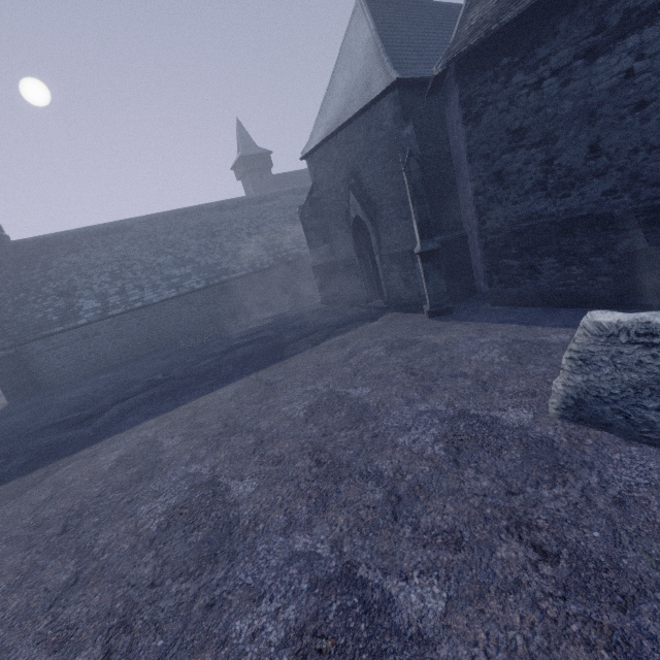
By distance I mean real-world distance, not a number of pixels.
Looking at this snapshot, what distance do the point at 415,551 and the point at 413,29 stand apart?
1719 centimetres

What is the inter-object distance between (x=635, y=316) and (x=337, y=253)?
1394 centimetres

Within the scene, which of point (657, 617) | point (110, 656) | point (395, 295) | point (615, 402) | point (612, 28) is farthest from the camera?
point (395, 295)

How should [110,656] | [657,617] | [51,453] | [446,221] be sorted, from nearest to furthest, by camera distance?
1. [657,617]
2. [110,656]
3. [51,453]
4. [446,221]

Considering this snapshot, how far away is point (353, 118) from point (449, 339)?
922 centimetres

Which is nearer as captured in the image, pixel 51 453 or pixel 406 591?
pixel 406 591

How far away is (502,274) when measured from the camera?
10305 millimetres

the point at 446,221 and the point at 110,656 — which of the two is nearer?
the point at 110,656

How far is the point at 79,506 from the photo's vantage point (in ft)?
21.1

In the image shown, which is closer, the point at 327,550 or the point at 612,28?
the point at 327,550

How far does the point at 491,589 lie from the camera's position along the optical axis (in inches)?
124

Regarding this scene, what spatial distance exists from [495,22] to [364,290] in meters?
9.83

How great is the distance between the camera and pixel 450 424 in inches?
225

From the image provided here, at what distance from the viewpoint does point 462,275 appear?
41.1 ft

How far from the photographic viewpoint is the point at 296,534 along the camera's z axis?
439 centimetres

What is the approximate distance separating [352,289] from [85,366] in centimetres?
1628

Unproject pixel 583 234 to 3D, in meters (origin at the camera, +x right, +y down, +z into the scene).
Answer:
(6.26, -2.36, 8.16)

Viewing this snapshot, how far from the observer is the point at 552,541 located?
11.2 feet

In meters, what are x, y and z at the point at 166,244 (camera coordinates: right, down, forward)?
(-11.81, -6.15, 23.84)

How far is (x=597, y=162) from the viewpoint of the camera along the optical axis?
7.41 metres

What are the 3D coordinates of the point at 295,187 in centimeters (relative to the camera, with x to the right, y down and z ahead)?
(-326, -1346, 3109)

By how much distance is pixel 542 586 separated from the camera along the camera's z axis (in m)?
3.07

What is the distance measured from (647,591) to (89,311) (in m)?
24.0
